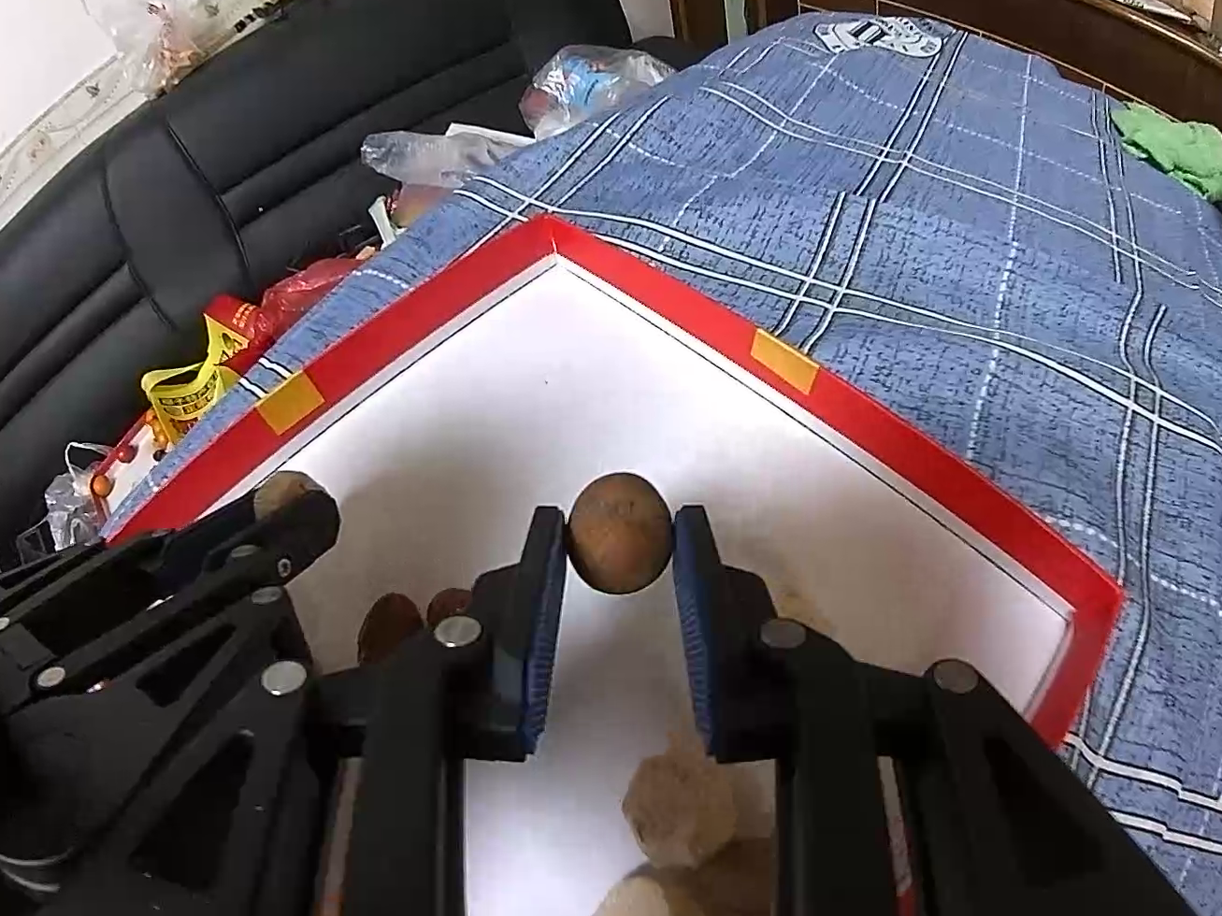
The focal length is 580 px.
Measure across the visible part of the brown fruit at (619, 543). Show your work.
Actual span ≈ 2.5 cm
Opposite edges: (619, 473), (619, 593)
Apparent span = 593 - 473 = 120 px
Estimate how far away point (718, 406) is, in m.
0.195
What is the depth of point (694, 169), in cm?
30.1
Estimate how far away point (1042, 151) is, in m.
0.289
